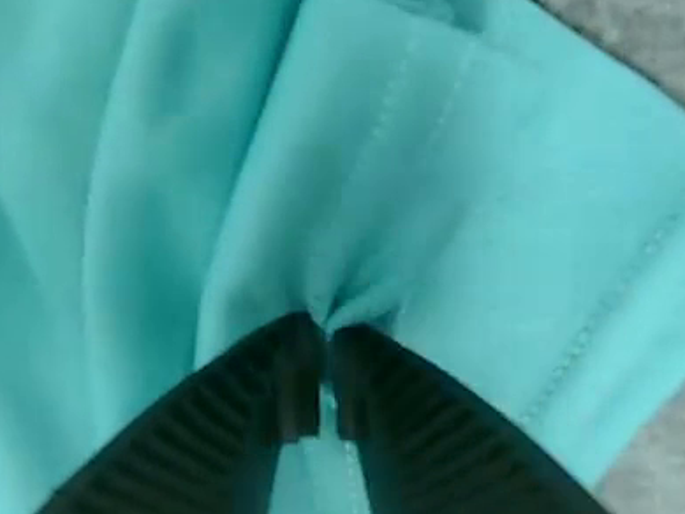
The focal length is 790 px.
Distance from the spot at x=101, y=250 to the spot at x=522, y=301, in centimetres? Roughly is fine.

7

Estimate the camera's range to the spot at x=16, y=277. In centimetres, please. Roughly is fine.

14

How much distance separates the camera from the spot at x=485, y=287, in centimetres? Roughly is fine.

12

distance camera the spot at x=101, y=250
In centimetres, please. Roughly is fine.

13

